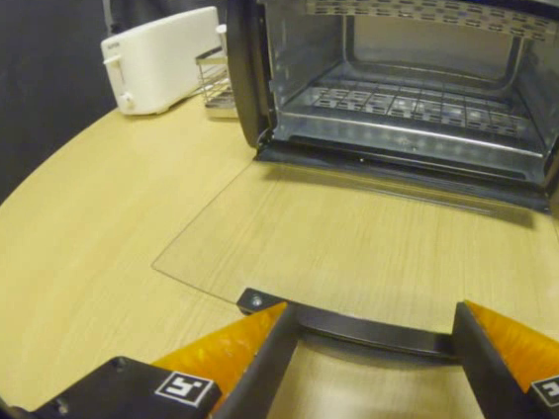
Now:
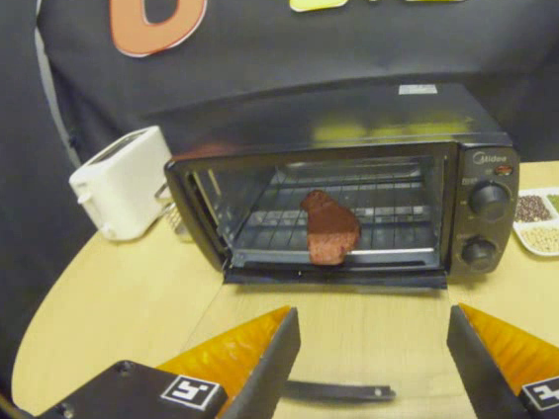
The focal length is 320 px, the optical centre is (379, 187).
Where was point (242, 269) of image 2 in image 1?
[285, 144]
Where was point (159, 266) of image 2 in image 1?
[175, 144]
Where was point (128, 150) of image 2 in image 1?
[177, 18]
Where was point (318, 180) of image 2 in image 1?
[391, 78]
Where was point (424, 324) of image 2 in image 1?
[513, 255]
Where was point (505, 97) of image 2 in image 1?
out of view
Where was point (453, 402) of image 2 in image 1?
hidden
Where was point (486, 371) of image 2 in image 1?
on the gripper
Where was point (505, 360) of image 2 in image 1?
on the gripper
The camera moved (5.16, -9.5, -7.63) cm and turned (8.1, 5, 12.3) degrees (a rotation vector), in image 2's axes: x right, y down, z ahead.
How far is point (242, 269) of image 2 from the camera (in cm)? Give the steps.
Same point in image 1: (285, 144)
Lens distortion: too large to triangulate
Depth ≈ 34.8 cm
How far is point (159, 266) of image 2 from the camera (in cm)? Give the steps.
Same point in image 1: (175, 144)
Lens distortion: too large to triangulate
Depth ≈ 39.6 cm
